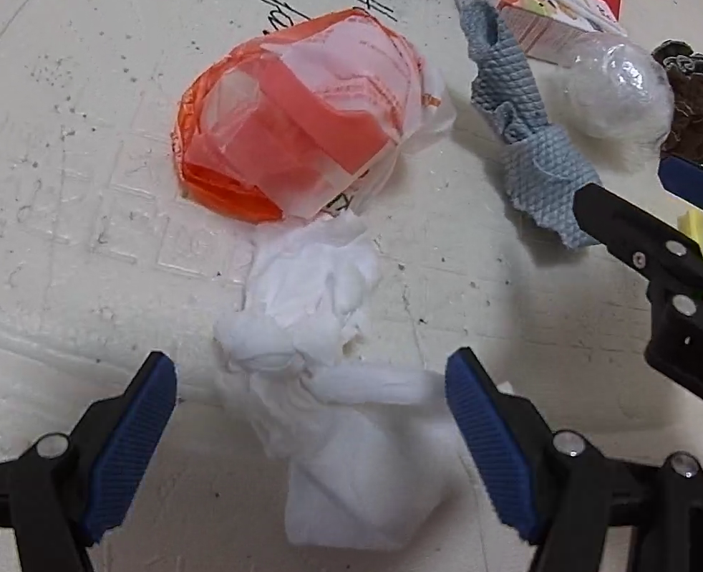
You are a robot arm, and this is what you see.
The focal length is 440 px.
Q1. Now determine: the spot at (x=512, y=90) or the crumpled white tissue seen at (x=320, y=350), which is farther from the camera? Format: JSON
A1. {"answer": "spot at (x=512, y=90)"}

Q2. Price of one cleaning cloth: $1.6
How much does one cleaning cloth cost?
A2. $1.6

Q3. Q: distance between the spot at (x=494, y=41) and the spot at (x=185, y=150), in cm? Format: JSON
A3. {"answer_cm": 13.2}

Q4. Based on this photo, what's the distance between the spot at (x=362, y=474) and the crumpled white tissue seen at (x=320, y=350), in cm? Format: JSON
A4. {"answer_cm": 4.1}

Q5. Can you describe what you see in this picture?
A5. Your gripper fingers are around a knotted white cloth on a scuffed pale surface, with a crumpled orange and clear plastic bag, a twisted cloth and other items nearby, and part of another black and blue gripper at the right.

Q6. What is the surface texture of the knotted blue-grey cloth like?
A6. It has a bumpy, waffle-like texture.

